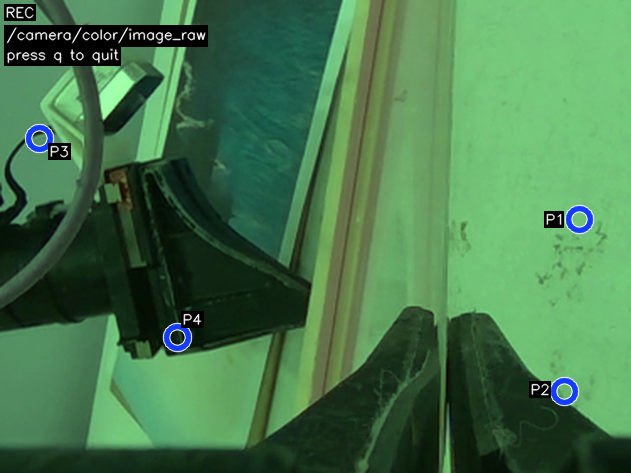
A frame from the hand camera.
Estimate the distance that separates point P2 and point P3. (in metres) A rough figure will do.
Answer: It's about 0.65 metres.
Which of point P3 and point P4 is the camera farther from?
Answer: It would be point P3.
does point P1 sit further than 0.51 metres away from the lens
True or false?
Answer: false
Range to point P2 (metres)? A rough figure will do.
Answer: 0.27 metres or so.
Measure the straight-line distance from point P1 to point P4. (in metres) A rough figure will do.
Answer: The distance is about 0.22 metres.
